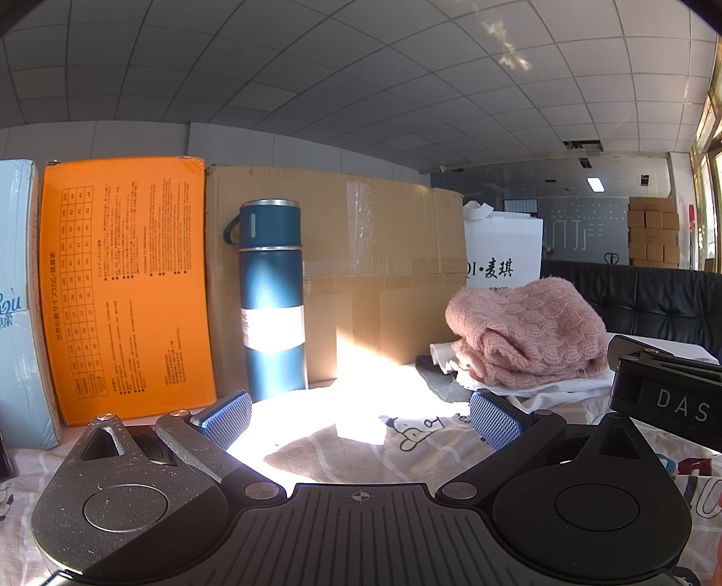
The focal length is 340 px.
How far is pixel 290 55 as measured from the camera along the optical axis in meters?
2.15

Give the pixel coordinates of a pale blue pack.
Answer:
(18, 307)

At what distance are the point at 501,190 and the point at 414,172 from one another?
1660 mm

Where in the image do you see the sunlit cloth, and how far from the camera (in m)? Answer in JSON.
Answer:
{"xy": [361, 446], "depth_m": 0.240}

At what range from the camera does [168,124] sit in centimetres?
302.4

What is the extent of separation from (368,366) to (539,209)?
621.1cm

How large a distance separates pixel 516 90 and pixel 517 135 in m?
1.30

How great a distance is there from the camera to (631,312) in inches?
46.41

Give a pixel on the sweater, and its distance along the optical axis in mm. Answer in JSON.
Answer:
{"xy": [528, 334], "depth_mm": 323}

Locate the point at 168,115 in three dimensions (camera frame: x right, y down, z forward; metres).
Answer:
(-2.150, -2.181, 2.842)

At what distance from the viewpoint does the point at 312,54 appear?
2169 mm

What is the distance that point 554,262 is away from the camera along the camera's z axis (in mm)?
1534

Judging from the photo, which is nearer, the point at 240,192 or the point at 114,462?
the point at 114,462

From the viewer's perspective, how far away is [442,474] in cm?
19.2

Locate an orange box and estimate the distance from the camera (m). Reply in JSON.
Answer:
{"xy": [122, 289], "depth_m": 0.284}

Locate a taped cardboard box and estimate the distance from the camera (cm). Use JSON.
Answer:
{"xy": [361, 271], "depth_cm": 45.1}

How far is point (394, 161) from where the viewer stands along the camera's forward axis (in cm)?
526.4

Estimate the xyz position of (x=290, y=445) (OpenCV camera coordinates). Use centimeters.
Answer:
(-5.3, 10.0, 23.3)

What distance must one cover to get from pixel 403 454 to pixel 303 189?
1.056 feet

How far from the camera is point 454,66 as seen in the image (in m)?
2.31

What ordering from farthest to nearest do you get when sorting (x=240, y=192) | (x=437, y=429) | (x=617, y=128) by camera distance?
(x=617, y=128) > (x=240, y=192) > (x=437, y=429)

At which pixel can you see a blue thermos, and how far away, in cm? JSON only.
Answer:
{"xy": [271, 302], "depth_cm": 31.1}

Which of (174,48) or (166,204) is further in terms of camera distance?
(174,48)
